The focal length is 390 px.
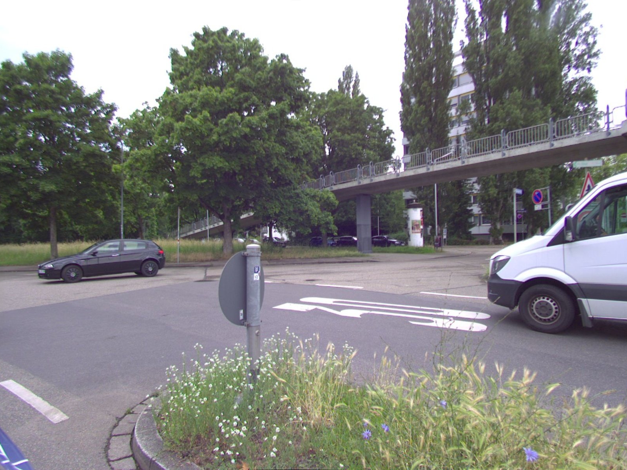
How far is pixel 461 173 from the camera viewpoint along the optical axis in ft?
77.7

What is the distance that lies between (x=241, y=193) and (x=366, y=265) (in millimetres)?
8302

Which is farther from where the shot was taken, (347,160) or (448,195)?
(448,195)

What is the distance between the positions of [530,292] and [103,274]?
519 inches

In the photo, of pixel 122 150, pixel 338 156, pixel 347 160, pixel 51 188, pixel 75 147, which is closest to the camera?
pixel 51 188

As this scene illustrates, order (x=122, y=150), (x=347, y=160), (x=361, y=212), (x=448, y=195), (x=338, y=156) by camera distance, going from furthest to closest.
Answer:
1. (x=448, y=195)
2. (x=347, y=160)
3. (x=338, y=156)
4. (x=361, y=212)
5. (x=122, y=150)

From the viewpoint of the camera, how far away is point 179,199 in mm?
25536

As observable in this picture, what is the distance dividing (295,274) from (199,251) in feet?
45.4

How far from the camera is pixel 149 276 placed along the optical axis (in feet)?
47.1

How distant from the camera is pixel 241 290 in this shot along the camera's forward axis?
10399mm

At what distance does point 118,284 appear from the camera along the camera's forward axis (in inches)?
491

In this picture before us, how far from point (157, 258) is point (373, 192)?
17872 mm

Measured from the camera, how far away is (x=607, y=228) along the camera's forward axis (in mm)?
5409

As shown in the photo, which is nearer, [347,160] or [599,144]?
[599,144]

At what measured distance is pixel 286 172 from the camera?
21773 millimetres

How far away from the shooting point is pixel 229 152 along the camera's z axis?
72.2 ft

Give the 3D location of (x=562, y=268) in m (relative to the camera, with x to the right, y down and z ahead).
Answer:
(3.53, 0.47, 5.69)

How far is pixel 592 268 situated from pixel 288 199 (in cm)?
1967

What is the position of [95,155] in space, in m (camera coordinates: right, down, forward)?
(-11.81, -4.17, 20.68)

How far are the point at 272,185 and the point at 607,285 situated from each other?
73.2 feet

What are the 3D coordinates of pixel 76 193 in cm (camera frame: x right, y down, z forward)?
(-1414, -241, 2274)

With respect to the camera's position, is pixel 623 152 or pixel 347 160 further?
pixel 347 160

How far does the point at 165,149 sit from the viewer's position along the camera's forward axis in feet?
61.3
